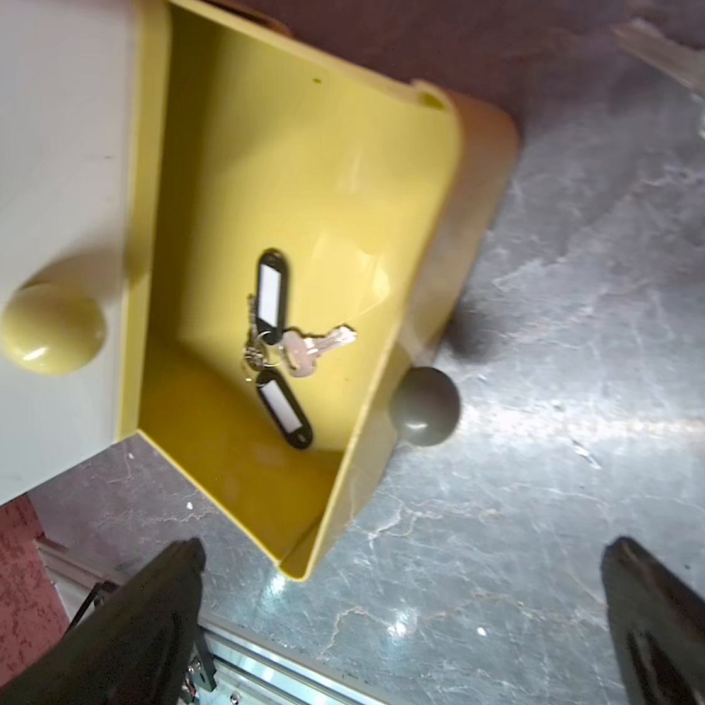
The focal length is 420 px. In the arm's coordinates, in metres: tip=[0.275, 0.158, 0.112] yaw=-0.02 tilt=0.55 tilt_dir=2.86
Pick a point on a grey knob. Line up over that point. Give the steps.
Grey knob: at (422, 406)
Where the gripper would land: (523, 382)
Gap right in the picture ≈ -0.025 m
Gap up in the picture ≈ 0.003 m
Picture right, in the arm's axes = (cos(yaw), sin(yaw)) = (cos(-0.02), sin(-0.02)) = (1.000, -0.020)
Picture up, in the arm's axes = (-sin(yaw), cos(yaw)) = (0.020, 1.000)
Move = gap right × picture right + gap up × picture up = -0.025 × (1.000, -0.020) + 0.003 × (0.020, 1.000) = (-0.025, 0.004) m
New position = tip + move = (0.275, 0.158) + (-0.025, 0.004) = (0.250, 0.162) m
Length of the move = √((-0.025)² + 0.004²) = 0.025 m
Lined up before the move (within 0.02 m)? 0.025 ≥ 0.02, so no
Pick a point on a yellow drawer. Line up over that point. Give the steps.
Yellow drawer: at (294, 172)
Where the gripper would land: (523, 382)
Gap right in the picture ≈ -0.113 m
Gap up in the picture ≈ 0.078 m
Picture right, in the arm's axes = (cos(yaw), sin(yaw)) = (cos(-0.02), sin(-0.02)) = (1.000, -0.020)
Picture up, in the arm's axes = (-sin(yaw), cos(yaw)) = (0.020, 1.000)
Move = gap right × picture right + gap up × picture up = -0.113 × (1.000, -0.020) + 0.078 × (0.020, 1.000) = (-0.111, 0.080) m
New position = tip + move = (0.275, 0.158) + (-0.111, 0.080) = (0.164, 0.238) m
Length of the move = √((-0.111)² + 0.080²) = 0.137 m
Lined up before the move (within 0.02 m)? 0.137 ≥ 0.02, so no
